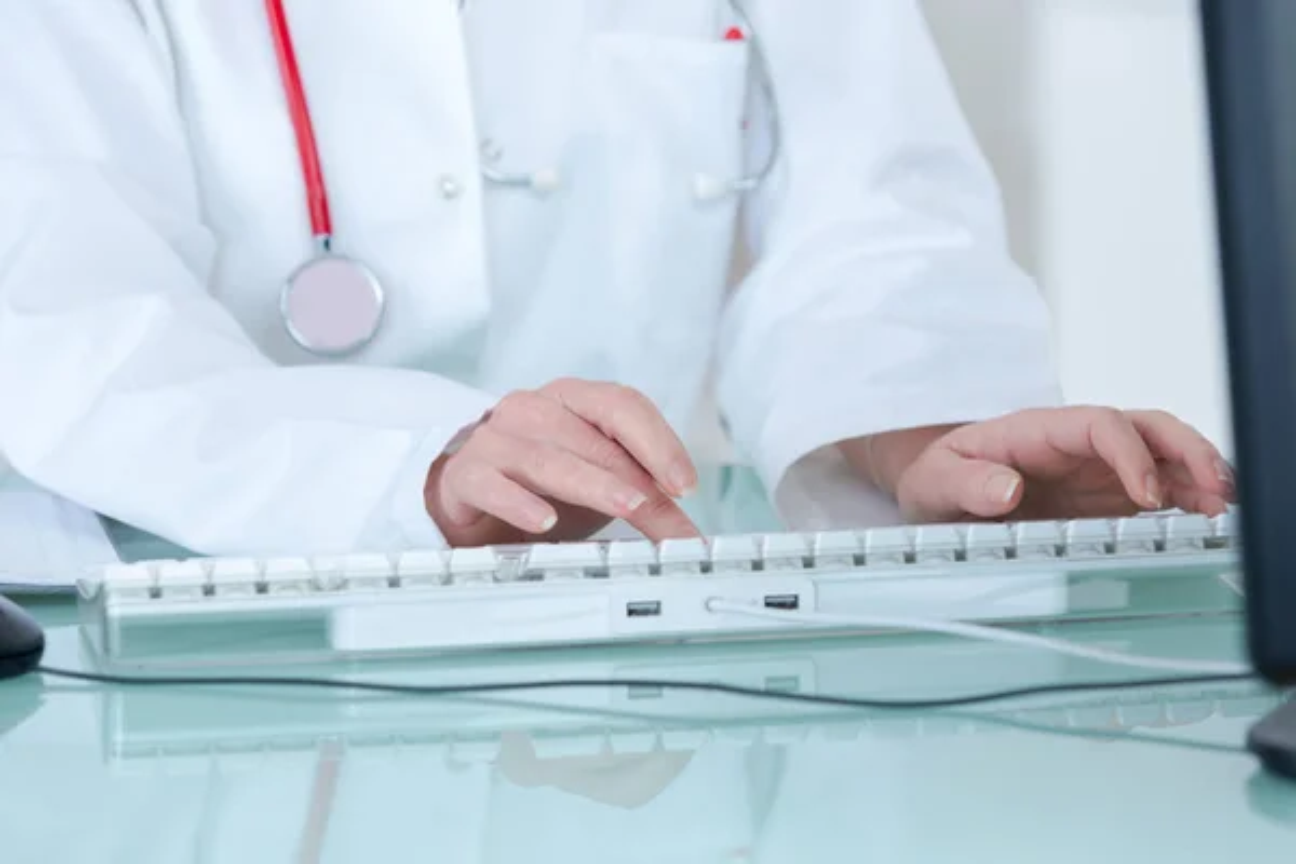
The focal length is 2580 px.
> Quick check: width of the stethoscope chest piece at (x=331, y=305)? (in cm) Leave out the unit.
4.9
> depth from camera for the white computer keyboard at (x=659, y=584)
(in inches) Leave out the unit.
33.3
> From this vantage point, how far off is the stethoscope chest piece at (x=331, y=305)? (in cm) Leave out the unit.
127.0
